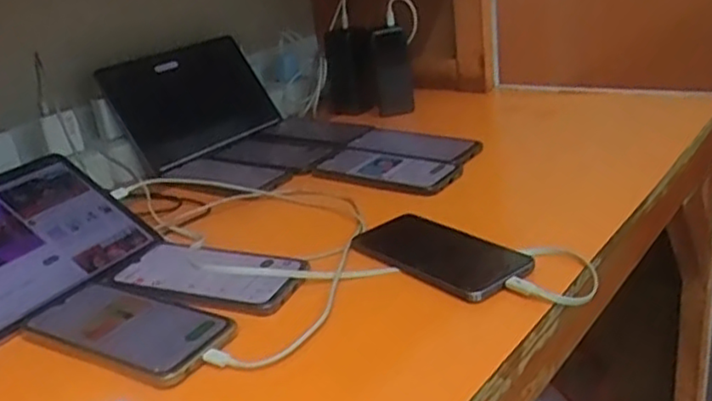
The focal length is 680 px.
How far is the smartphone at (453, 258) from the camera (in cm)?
60.8
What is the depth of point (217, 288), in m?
0.599
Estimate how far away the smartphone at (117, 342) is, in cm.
54.0
